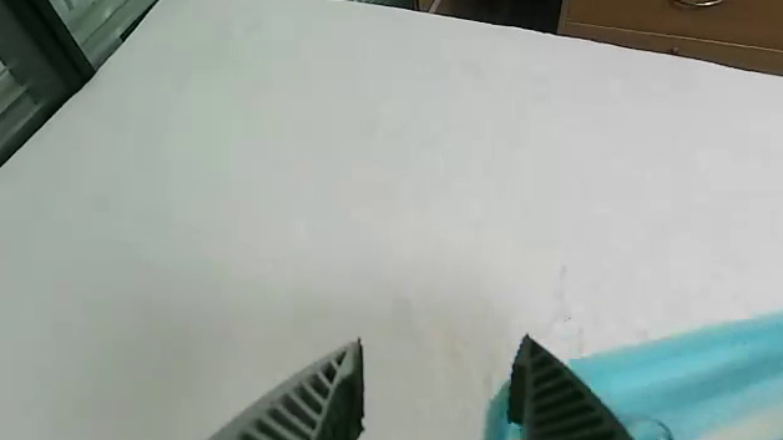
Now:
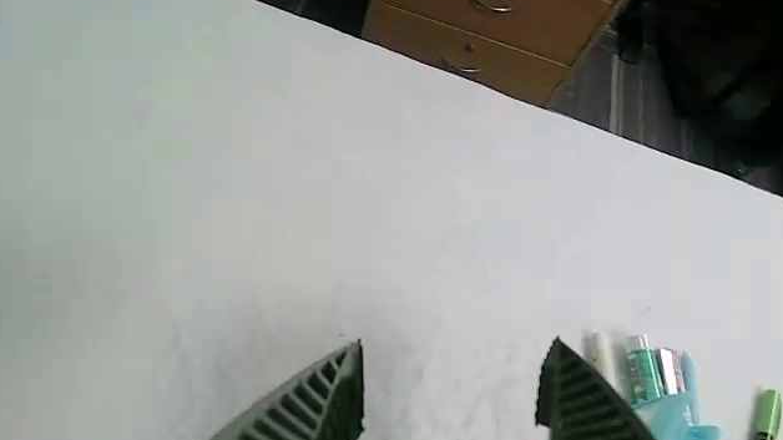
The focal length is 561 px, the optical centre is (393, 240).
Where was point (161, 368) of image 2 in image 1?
[391, 345]
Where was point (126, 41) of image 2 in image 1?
[347, 70]
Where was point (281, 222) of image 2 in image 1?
[492, 212]
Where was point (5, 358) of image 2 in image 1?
[265, 333]
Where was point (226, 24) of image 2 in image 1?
[430, 43]
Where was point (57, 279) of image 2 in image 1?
[303, 269]
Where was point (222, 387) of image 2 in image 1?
[447, 364]
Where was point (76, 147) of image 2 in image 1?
[312, 160]
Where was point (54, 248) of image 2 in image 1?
[299, 243]
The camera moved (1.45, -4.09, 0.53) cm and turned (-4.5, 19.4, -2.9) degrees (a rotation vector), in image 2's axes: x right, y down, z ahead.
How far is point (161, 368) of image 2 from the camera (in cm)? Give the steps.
Match in image 1: (391, 345)
Lens distortion: small
With the camera's turn undone = (391, 345) rotated by (4.5, -19.4, 2.9) degrees = (190, 299)
Disparity in y = 299 - 368 = -69 px
Pixels from centre = 299 - 240 = 59 px
Depth = (focal length * move down - pixels from centre * move ahead) / disparity = (561 * (-4.09) - 59 * 0.53) / (-69) = (-2294.49 - 31.27) / (-69) = -2325.76 / (-69) = 33.7 cm
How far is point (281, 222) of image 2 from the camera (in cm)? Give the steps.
Match in image 1: (492, 212)
Lens distortion: small
With the camera's turn undone = (492, 212) rotated by (4.5, -19.4, 2.9) degrees = (303, 167)
Disparity in y = 167 - 222 = -55 px
Pixels from centre = 167 - 240 = -73 px
Depth = (focal length * move down - pixels from centre * move ahead) / disparity = (561 * (-4.09) - (-73) * 0.53) / (-55) = (-2294.49 - (-38.69)) / (-55) = -2255.8 / (-55) = 41.0 cm
